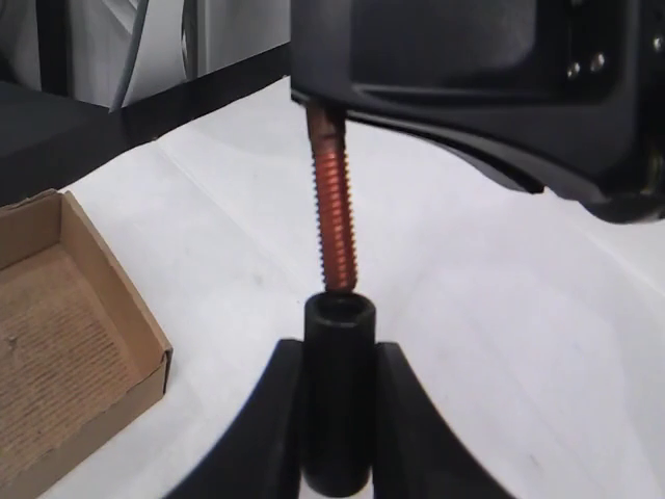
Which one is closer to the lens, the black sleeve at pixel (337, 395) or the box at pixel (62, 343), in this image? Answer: black sleeve
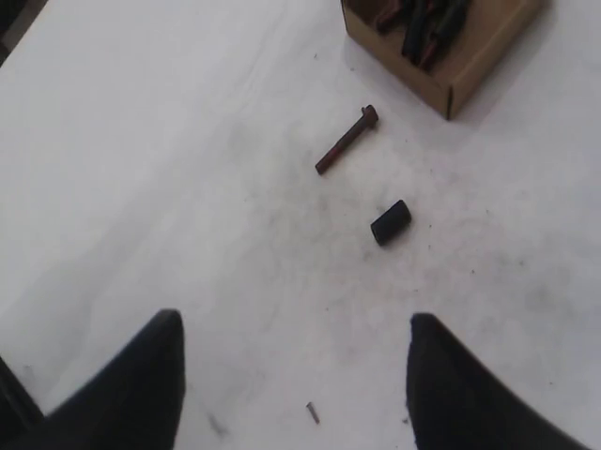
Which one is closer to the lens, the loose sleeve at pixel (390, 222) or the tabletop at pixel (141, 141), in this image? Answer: loose sleeve
